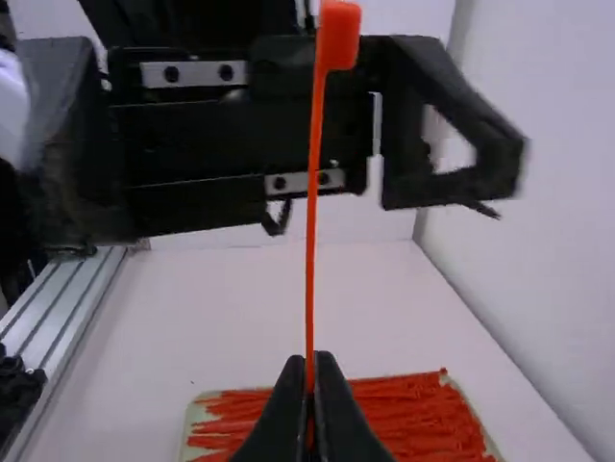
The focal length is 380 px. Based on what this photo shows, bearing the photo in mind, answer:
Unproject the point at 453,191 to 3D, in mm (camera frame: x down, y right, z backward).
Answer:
(-13, 42, -110)

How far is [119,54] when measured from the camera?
0.423ft

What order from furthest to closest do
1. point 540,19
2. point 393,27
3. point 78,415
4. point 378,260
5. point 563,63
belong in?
point 378,260 → point 393,27 → point 540,19 → point 563,63 → point 78,415

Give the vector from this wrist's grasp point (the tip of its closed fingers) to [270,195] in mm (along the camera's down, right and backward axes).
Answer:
(-51, -16, -60)

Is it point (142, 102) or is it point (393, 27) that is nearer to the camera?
point (142, 102)

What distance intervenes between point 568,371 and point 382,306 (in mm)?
293

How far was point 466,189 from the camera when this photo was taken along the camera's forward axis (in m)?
0.10

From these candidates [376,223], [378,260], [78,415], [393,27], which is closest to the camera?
[78,415]

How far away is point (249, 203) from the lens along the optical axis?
14.7 cm

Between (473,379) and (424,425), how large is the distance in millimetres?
132

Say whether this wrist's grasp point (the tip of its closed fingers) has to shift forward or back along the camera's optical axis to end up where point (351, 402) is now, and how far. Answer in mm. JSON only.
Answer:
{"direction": "back", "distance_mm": 28}

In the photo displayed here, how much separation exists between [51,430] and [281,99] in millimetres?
514

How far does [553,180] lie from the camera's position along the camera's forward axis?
1.772 ft

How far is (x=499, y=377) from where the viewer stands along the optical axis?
1.842 feet

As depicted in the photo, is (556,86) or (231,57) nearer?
(231,57)

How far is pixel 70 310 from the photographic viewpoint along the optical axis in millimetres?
584

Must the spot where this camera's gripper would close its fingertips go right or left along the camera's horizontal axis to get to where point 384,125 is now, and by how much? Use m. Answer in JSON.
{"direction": "right", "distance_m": 0.029}

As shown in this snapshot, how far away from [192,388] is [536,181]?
0.59 m

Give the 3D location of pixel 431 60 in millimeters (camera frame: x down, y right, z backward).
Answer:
(-55, 39, -118)

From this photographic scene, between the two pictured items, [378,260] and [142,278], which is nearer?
[142,278]

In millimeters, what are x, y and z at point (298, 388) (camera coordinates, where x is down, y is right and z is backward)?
(30, -2, -73)

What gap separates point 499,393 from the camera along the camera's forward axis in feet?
1.76

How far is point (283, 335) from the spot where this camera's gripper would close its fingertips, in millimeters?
538

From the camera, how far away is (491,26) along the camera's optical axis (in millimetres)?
664

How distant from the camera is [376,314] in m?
0.68

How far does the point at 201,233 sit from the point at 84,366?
35.9 centimetres

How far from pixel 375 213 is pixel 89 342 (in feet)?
2.04
